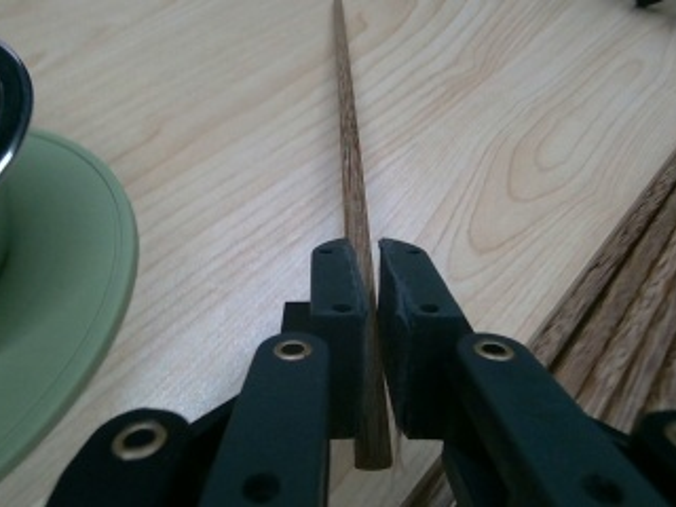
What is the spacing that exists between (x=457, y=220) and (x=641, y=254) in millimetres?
57

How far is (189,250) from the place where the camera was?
147 millimetres

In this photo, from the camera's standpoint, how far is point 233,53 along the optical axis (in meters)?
0.22

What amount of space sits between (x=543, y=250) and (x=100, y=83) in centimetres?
19.8

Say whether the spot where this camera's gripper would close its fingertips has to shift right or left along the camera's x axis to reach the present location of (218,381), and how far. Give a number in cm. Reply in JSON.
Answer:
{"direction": "left", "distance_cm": 3.7}

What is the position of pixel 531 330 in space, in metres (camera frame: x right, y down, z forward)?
(0.055, 0.022, 0.134)

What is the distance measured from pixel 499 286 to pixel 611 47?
169mm

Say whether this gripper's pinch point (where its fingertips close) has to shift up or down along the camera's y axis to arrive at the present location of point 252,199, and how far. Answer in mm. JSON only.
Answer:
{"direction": "up", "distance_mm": 27}

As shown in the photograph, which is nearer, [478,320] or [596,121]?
[478,320]

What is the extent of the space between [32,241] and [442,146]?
149mm

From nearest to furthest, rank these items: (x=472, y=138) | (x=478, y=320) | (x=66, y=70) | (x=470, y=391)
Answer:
(x=470, y=391) → (x=478, y=320) → (x=472, y=138) → (x=66, y=70)

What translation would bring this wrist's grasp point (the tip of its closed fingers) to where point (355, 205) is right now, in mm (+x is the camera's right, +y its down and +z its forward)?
(1, -23, 36)

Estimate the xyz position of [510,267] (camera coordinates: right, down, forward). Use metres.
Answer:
(0.054, 0.004, 0.147)

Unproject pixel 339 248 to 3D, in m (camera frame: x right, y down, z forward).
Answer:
(0.000, -0.001, 0.100)

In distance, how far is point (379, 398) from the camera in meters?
0.09

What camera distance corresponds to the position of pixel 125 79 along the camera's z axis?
20.6 cm

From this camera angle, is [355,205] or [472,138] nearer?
[355,205]

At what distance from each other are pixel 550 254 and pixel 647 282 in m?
0.03

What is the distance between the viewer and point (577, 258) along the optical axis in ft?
0.49

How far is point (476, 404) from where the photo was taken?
2.52 inches

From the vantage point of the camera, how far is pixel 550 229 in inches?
6.21

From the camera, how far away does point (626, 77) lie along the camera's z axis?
21.8cm

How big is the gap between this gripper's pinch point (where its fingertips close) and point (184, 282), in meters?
0.06

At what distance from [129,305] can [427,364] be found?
95mm

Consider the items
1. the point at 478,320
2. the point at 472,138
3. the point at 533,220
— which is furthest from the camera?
the point at 472,138

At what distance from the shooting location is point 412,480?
10.7 centimetres
